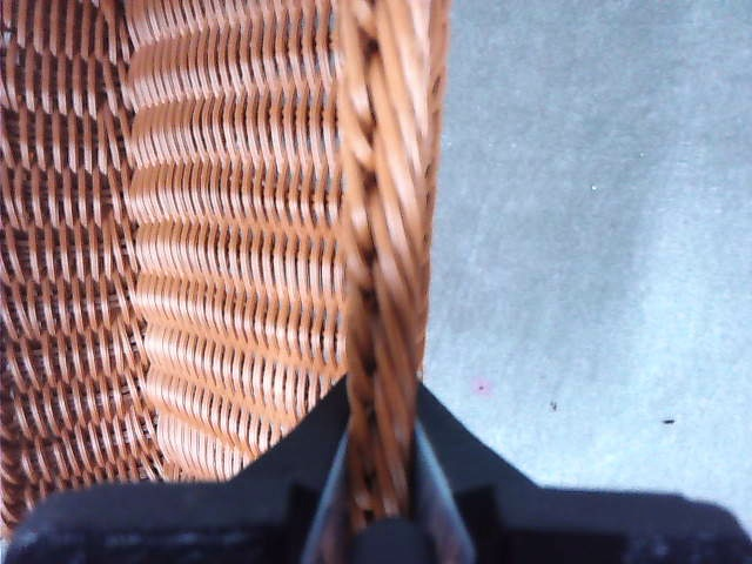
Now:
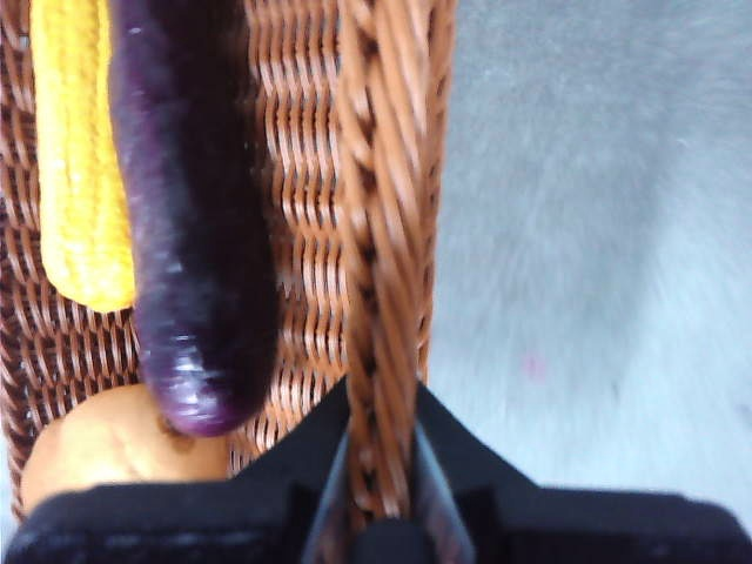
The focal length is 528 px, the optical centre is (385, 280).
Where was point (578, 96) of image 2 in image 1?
[505, 153]
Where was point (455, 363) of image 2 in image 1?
hidden
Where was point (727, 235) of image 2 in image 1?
[638, 267]
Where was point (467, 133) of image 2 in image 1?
hidden
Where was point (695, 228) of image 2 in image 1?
[610, 262]
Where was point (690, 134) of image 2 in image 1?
[600, 182]
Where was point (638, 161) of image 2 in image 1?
[559, 206]
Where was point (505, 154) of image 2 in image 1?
[447, 203]
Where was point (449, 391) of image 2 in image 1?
hidden
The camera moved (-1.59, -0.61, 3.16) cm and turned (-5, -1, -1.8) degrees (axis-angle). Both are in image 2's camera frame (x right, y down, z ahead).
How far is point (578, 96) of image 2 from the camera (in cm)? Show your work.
Same point in image 1: (505, 153)
Lens distortion: small
Without the rotation = (505, 153) rotated by (5, 1, 1.8) degrees = (523, 107)
Parallax in x = 523 - 578 = -55 px
Pixels from centre = 523 - 385 = 138 px
Depth = (focal length * move right - pixels from centre * move ahead) / parallax = (528 * (-1.59) - 138 * 3.16) / (-55) = (-839.52 - 436.08) / (-55) = -1275.6 / (-55) = 23.2 cm
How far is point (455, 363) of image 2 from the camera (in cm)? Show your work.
Same point in image 1: hidden, so can't triangulate
Depth: about 26.9 cm
